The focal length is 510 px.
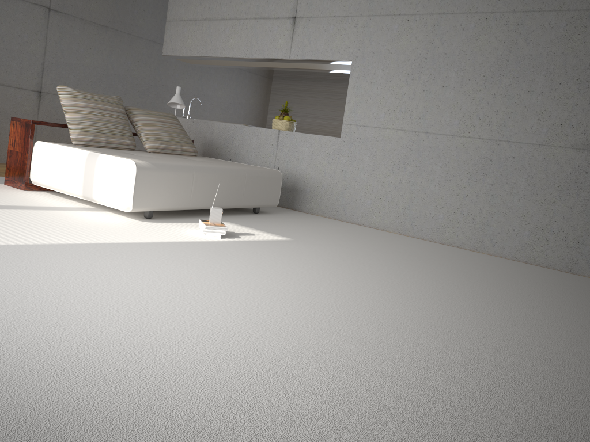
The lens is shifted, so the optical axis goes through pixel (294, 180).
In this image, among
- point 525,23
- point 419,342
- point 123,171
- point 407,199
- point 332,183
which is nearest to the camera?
point 419,342

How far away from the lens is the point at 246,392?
5.54ft

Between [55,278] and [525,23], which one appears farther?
[525,23]

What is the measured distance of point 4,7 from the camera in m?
6.94

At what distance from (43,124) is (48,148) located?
1.26ft

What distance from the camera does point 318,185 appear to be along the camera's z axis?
646 cm

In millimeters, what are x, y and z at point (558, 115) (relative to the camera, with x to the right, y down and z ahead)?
(2566, -627, 4957)

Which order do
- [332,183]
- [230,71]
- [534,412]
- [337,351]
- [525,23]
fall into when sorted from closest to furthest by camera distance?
[534,412], [337,351], [525,23], [332,183], [230,71]

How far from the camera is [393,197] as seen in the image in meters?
5.89

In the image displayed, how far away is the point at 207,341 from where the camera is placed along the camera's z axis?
2058 millimetres

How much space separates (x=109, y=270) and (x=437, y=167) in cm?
386

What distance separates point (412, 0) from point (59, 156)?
13.6 ft

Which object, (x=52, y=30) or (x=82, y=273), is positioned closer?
(x=82, y=273)

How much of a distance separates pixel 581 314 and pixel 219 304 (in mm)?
2425

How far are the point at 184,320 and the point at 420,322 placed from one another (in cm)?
125

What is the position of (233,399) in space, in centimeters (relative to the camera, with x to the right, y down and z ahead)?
(-20, 70, 163)

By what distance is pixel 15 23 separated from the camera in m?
7.09

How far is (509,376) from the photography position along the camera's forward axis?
84.6 inches

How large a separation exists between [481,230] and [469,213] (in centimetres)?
21

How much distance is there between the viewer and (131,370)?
173 cm

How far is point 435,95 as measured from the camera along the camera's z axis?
5.64 metres

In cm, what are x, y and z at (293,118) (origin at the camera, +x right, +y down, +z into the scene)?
(-3, -142, 1165)

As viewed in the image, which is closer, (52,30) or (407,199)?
(407,199)
